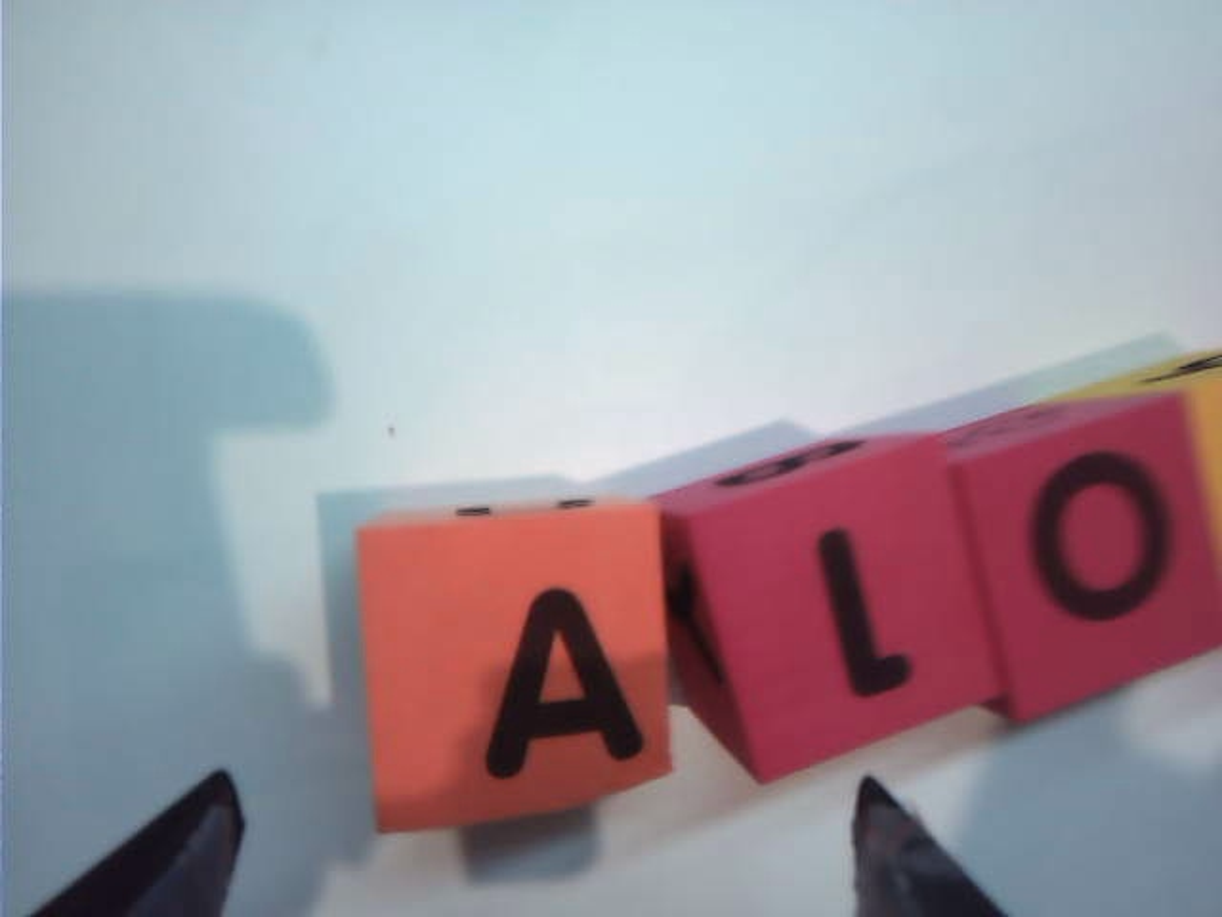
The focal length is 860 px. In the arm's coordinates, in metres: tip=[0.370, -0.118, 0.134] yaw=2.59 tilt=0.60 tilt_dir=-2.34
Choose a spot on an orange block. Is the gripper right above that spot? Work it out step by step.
Orange block: at (516, 619)
Going straight down, the gripper lands at: (525, 705)
Offset right in the image ≈ -0.002 m
Offset up in the image ≈ 0.015 m
Image right, in the arm's axes = (cos(yaw), sin(yaw)) = (cos(2.59), sin(2.59)) = (-0.852, 0.524)
Image up, in the arm's axes = (-sin(yaw), cos(yaw)) = (-0.524, -0.852)
Move = offset right × image right + offset up × image up = -0.002 × (-0.852, 0.524) + 0.015 × (-0.524, -0.852) = (-0.006, -0.014) m
New position = tip + move = (0.370, -0.118) + (-0.006, -0.014) = (0.364, -0.132) m
Distance to move = √((-0.006)² + (-0.014)²) = 0.015 m
Lined up (within 0.02 m)? 0.015 < 0.02, so yes
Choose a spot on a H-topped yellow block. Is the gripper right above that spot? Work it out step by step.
H-topped yellow block: at (1194, 373)
Going straight down, the gripper lands at: (525, 705)
Offset right in the image ≈ 0.143 m
Offset up in the image ≈ 0.068 m
Image right, in the arm's axes = (cos(yaw), sin(yaw)) = (cos(2.59), sin(2.59)) = (-0.852, 0.524)
Image up, in the arm's axes = (-sin(yaw), cos(yaw)) = (-0.524, -0.852)
Move = offset right × image right + offset up × image up = 0.143 × (-0.852, 0.524) + 0.068 × (-0.524, -0.852) = (-0.157, 0.017) m
New position = tip + move = (0.370, -0.118) + (-0.157, 0.017) = (0.213, -0.101) m
Distance to move = √((-0.157)² + 0.017²) = 0.158 m
Lined up (within 0.02 m)? 0.158 ≥ 0.02, so no
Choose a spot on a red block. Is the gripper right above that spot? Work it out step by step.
Red block: at (825, 619)
Going straight down, the gripper lands at: (525, 705)
Offset right in the image ≈ 0.054 m
Offset up in the image ≈ 0.016 m
Image right, in the arm's axes = (cos(yaw), sin(yaw)) = (cos(2.59), sin(2.59)) = (-0.852, 0.524)
Image up, in the arm's axes = (-sin(yaw), cos(yaw)) = (-0.524, -0.852)
Move = offset right × image right + offset up × image up = 0.054 × (-0.852, 0.524) + 0.016 × (-0.524, -0.852) = (-0.054, 0.015) m
New position = tip + move = (0.370, -0.118) + (-0.054, 0.015) = (0.316, -0.103) m
Distance to move = √((-0.054)² + 0.015²) = 0.056 m
Lined up (within 0.02 m)? 0.056 ≥ 0.02, so no
